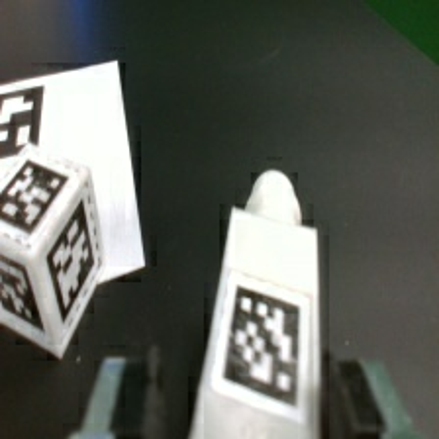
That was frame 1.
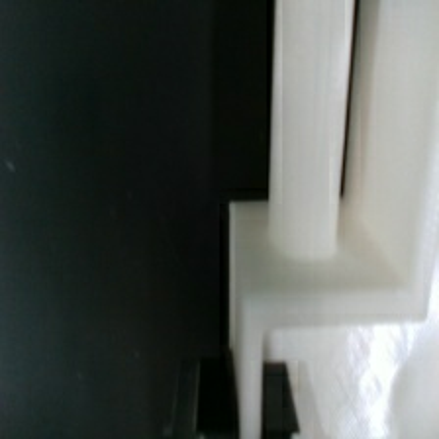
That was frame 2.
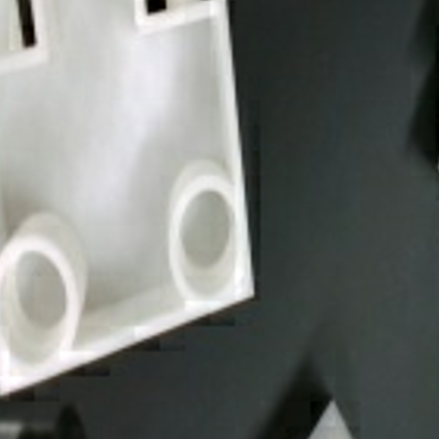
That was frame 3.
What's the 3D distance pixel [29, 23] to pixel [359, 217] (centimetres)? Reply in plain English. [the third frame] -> About 15.7 centimetres.
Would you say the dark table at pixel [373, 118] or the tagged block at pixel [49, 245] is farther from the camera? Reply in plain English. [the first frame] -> The dark table is the more distant one.
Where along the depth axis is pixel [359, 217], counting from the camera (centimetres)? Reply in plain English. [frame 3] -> About 24.2 centimetres.
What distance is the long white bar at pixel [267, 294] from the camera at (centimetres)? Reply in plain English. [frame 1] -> It's roughly 9.7 centimetres from the lens.
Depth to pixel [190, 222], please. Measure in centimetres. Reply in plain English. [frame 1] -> Approximately 15.7 centimetres.
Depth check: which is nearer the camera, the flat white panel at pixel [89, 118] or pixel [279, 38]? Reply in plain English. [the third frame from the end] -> The flat white panel at pixel [89, 118].
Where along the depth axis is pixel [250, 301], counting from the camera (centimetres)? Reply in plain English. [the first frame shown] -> Maybe 9.6 centimetres.
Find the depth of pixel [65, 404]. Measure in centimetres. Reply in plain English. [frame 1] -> Its depth is about 11.1 centimetres.
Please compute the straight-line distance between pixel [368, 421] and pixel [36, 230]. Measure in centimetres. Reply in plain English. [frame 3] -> Best guess: 16.8 centimetres.
